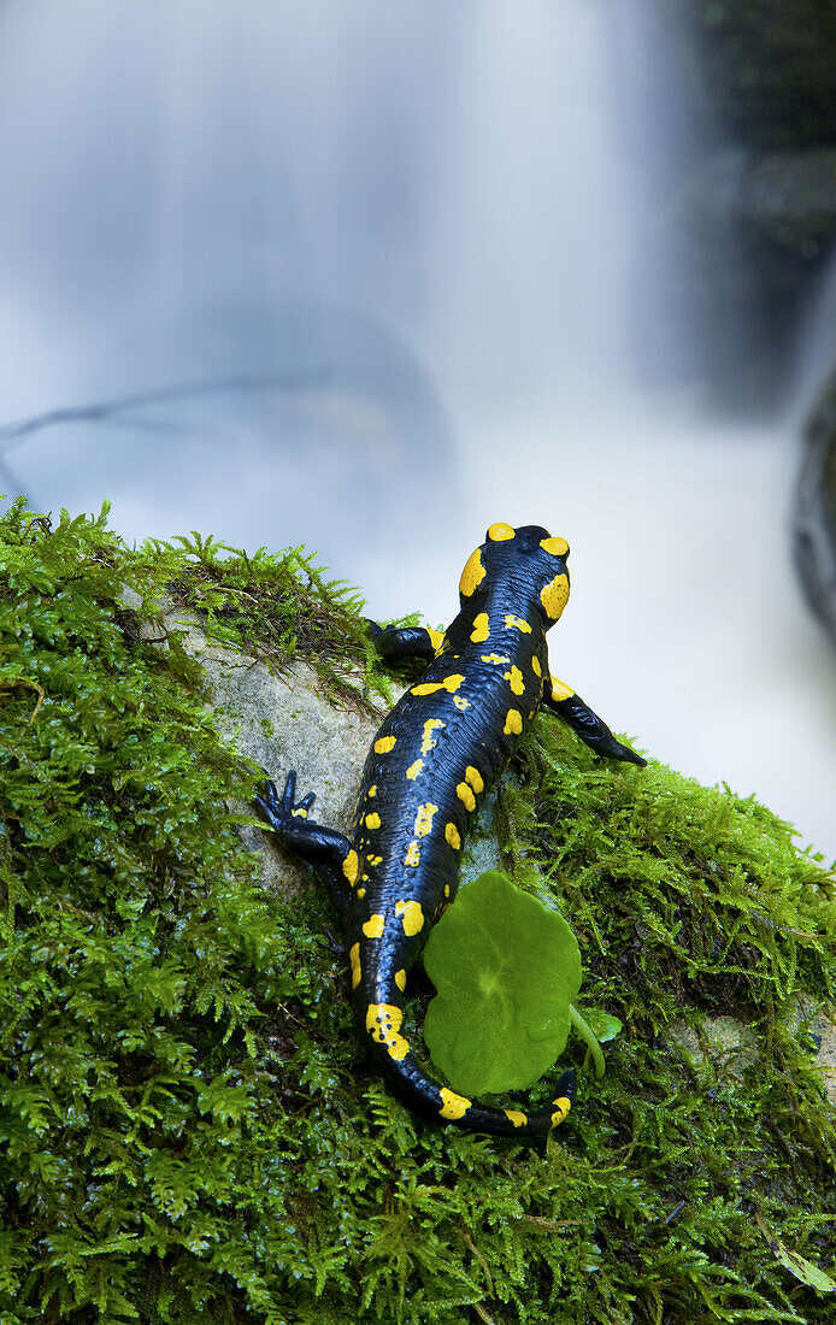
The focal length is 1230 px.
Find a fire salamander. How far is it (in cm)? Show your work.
Pixel: (442, 794)
Edges: (389, 1085), (501, 524)
Size in the image = √((501 − 389)² + (1085 − 524)²) = 572 px
Actual size ≈ 14.3 cm
Distance from the camera = focal length × actual size ÷ size in the image = 1230 × 14.3 ÷ 572 = 30.8 cm
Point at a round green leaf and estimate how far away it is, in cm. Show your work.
Pixel: (499, 988)
Edges: (490, 1090), (506, 878)
Size in the image = √((506 − 490)² + (1090 − 878)²) = 213 px
Actual size ≈ 4.5 cm
Distance from the camera = focal length × actual size ÷ size in the image = 1230 × 4.5 ÷ 213 = 26.0 cm
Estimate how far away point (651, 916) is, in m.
0.317
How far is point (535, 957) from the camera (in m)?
0.258
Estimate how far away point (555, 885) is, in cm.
31.8
